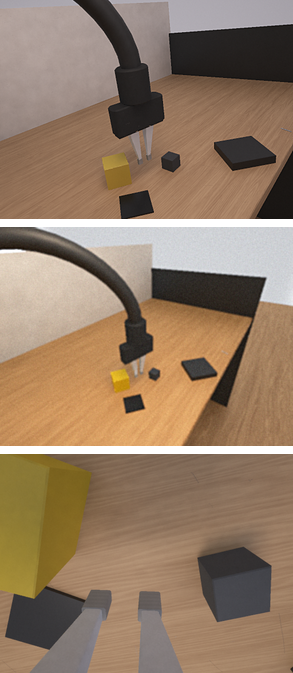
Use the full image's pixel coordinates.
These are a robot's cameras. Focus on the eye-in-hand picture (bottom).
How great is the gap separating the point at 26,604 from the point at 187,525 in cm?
13.9

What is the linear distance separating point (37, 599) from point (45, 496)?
10.8cm

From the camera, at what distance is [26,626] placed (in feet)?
0.514

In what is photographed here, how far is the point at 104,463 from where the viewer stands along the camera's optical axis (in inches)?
4.32

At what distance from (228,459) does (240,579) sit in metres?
0.072

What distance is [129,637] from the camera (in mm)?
168

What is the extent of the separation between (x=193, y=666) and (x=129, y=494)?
17.4 cm

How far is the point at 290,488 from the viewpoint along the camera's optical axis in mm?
117

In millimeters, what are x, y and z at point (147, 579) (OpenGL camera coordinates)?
(0, -12, -143)

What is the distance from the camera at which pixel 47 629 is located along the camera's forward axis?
0.158 metres

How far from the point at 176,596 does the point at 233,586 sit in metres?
0.052

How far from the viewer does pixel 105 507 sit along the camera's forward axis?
12.0cm

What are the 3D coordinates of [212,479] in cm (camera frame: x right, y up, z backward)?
(4.1, 5.2, -11.4)

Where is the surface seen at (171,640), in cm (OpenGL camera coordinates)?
(2.3, -7.2, -17.1)

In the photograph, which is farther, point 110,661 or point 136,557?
point 110,661

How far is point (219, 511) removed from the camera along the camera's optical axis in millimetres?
122

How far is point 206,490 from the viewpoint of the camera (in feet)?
0.382

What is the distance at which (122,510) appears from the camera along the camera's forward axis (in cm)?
12.1

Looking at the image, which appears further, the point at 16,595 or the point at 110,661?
the point at 110,661

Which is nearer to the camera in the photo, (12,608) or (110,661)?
(12,608)

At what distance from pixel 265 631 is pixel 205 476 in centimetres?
14.7
